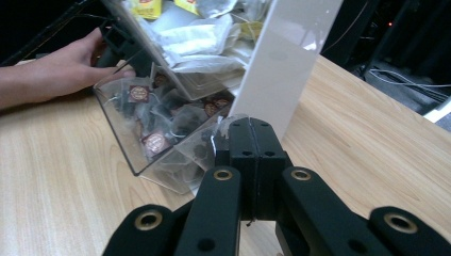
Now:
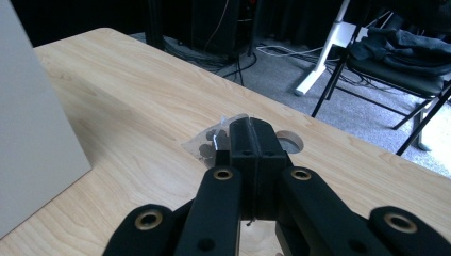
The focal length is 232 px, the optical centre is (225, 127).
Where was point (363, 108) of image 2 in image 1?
out of view
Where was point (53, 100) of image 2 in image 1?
[304, 82]
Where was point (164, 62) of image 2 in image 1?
[323, 65]
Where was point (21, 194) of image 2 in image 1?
hidden
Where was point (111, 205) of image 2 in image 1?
hidden
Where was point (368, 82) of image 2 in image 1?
out of view
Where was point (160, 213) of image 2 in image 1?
on the gripper
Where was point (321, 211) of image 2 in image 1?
on the gripper
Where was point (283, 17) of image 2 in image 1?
[410, 42]
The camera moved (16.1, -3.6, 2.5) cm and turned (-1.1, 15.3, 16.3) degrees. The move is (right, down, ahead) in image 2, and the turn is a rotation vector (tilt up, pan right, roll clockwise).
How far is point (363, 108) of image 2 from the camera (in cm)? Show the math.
Match in image 1: out of view, so can't triangulate
Depth ~ 147.5 cm
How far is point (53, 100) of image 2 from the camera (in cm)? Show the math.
Match in image 1: (304, 82)
Lens distortion: small
Corrected for the turn = (304, 82) rotated by (1.1, -15.3, -16.3) degrees = (225, 68)
Disparity in x = 225 - 53 = 172 px
Pixels from centre = 225 - 225 = 0 px
Depth = (focal length * move right - pixels from centre * move ahead) / disparity = (232 * 16.1 - 0 * 2.5) / 172 = (3735.2 - 0) / 172 = 3735.2 / 172 = 21.7 cm
